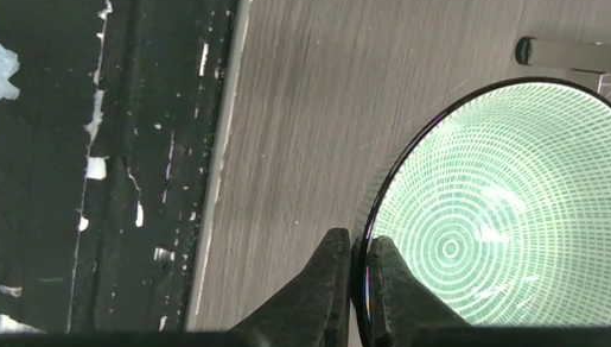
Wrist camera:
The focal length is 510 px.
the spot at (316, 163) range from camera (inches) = 13.2
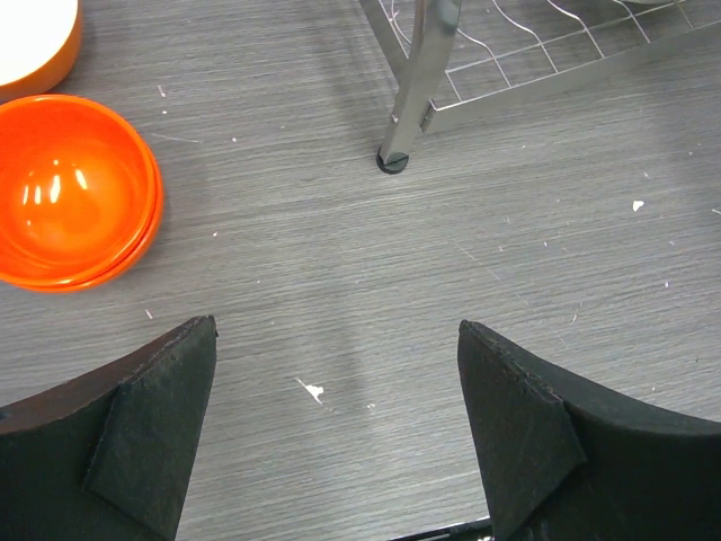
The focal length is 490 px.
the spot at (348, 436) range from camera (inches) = 12.4
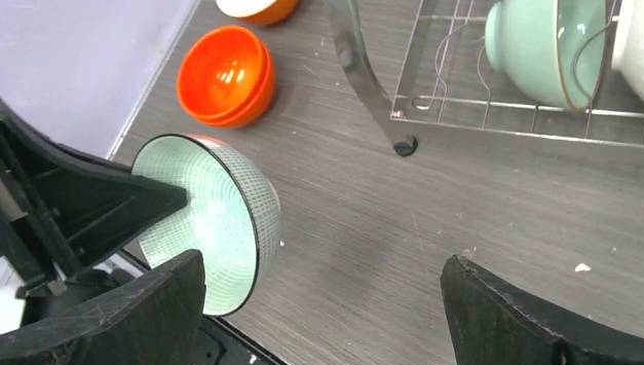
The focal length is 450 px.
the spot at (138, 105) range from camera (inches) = 26.4
